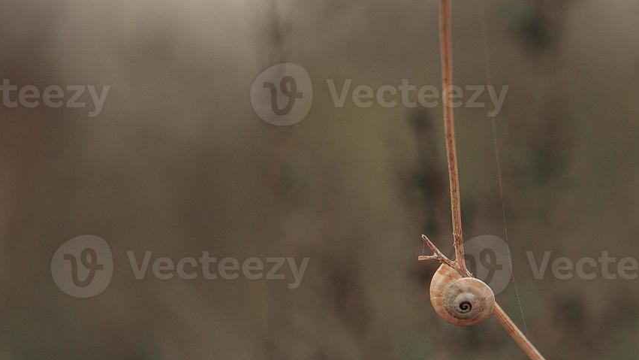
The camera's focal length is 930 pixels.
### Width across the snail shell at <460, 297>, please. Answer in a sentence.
The snail shell at <460, 297> has a width of 1.4 centimeters.

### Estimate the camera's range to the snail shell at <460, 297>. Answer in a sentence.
Seen from the camera, the snail shell at <460, 297> lies at a depth of 19.5 centimeters.

